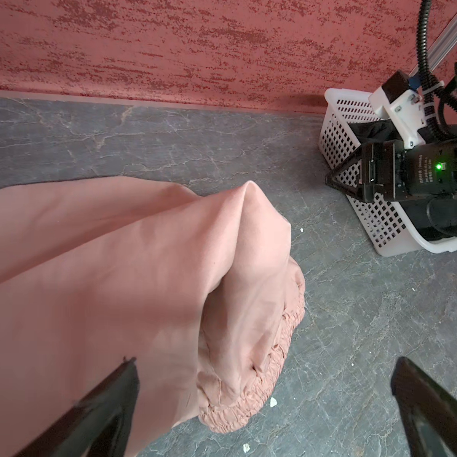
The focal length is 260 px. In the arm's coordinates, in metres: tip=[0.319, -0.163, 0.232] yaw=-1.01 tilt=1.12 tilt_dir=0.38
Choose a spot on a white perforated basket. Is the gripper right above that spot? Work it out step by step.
White perforated basket: pixel (394, 235)
Spot straight below the gripper: (194, 403)
Gap right in the image ≈ 0.297 m
Gap up in the image ≈ 0.227 m
Image right, in the arm's axes = (cos(yaw), sin(yaw)) = (cos(-1.01), sin(-1.01)) = (0.532, -0.847)
Image up, in the arm's axes = (-sin(yaw), cos(yaw)) = (0.847, 0.532)
Move = gap right × image right + gap up × image up = 0.297 × (0.532, -0.847) + 0.227 × (0.847, 0.532) = (0.350, -0.131) m
New position = tip + move = (0.319, -0.163) + (0.350, -0.131) = (0.669, -0.294) m
Distance to move = √(0.350² + (-0.131)²) = 0.374 m
Lined up (within 0.02 m)? 0.374 ≥ 0.02, so no
